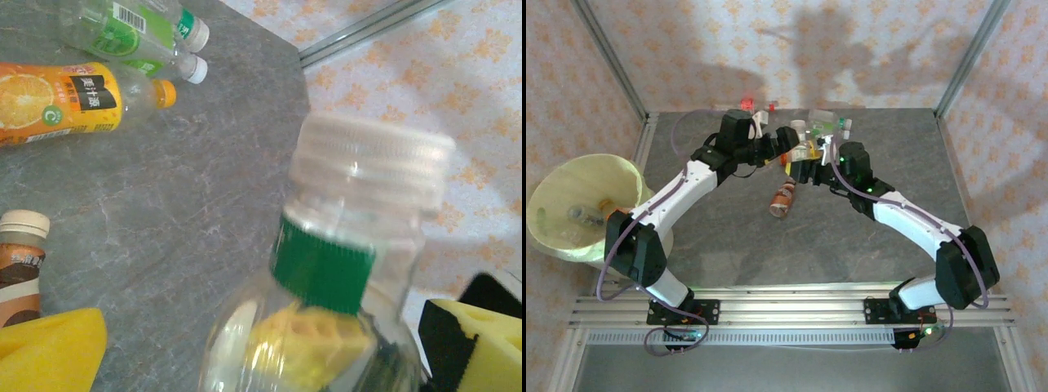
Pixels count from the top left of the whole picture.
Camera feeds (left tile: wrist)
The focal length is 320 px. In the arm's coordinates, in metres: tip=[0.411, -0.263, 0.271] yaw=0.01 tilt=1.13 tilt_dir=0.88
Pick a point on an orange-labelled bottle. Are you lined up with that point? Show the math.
Orange-labelled bottle: at (66, 98)
Spot straight below the gripper: (17, 307)
Error right in the image ≈ 0.000 m
Error up in the image ≈ 0.157 m
Image right, in the arm's axes = (cos(yaw), sin(yaw)) = (cos(0.01), sin(0.01)) = (1.000, 0.010)
Image up, in the arm's axes = (-sin(yaw), cos(yaw)) = (-0.010, 1.000)
Move = error right × image right + error up × image up = 0.000 × (1.000, 0.010) + 0.157 × (-0.010, 1.000) = (-0.002, 0.157) m
New position = tip + move = (0.411, -0.263) + (-0.002, 0.157) = (0.409, -0.106) m
Length of the move = √((-0.002)² + 0.157²) = 0.157 m
Lined up (within 0.02 m)? 0.157 ≥ 0.02, so no
